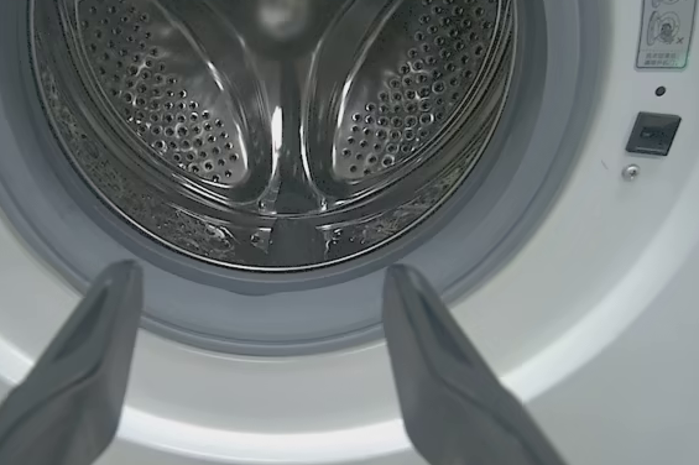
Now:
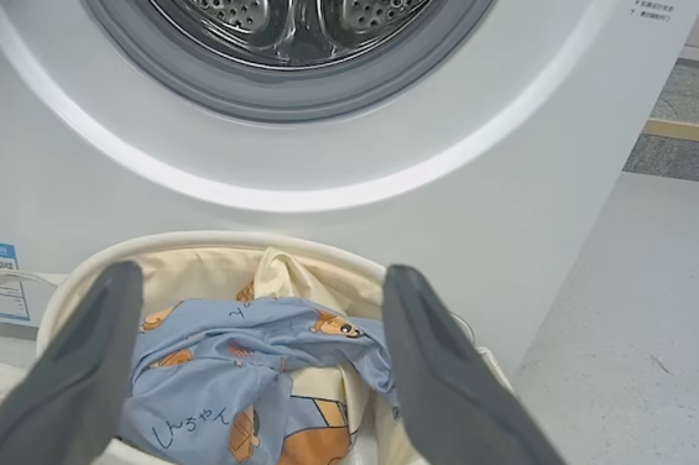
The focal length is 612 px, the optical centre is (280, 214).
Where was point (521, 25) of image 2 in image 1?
[583, 238]
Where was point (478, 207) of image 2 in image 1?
hidden
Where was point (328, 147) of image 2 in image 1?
[337, 381]
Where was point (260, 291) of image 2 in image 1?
out of view
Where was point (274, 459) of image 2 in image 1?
out of view
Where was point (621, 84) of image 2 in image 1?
out of view
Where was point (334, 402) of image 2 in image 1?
out of view
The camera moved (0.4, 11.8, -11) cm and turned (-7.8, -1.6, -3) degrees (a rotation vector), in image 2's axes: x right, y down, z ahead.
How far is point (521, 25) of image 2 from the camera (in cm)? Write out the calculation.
Same point in image 1: (583, 238)
Lens distortion: small
Without the rotation = (583, 238) rotated by (7.8, 1.6, 3) degrees = (606, 171)
Parallax in y = 171 - 25 = 146 px
Pixels from centre = 171 - 214 = -43 px
Depth = (focal length * move down - pixels from centre * move ahead) / parallax = (612 * 11.8 - (-43) * (-11)) / 146 = (7221.6 - 473) / 146 = 6748.6 / 146 = 46.2 cm
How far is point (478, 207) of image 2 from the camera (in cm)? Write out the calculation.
Same point in image 1: hidden, so can't triangulate
Depth: about 53.2 cm
